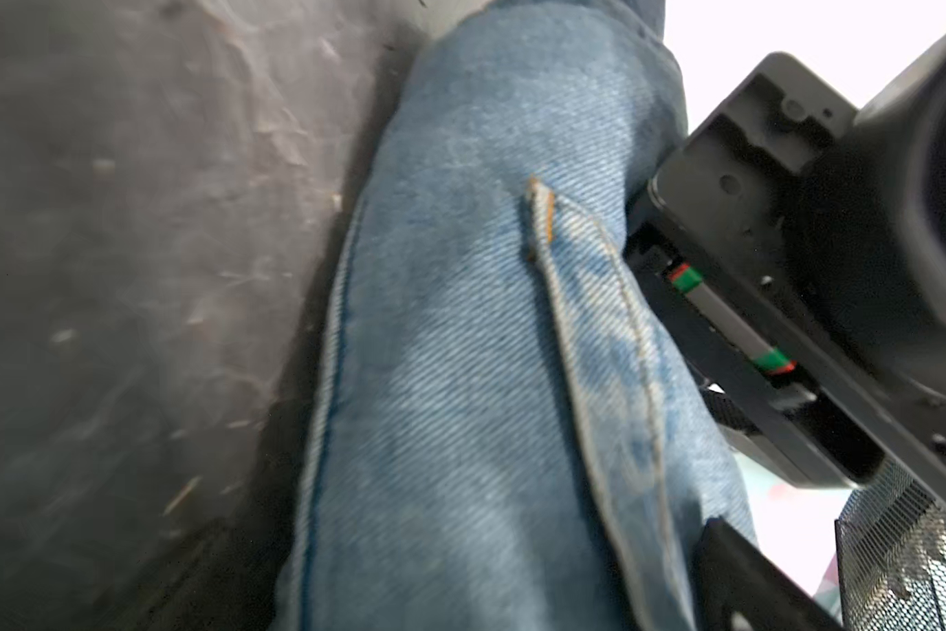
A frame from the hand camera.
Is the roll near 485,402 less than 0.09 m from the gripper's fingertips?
yes
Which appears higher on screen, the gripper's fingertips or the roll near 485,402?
the roll near 485,402
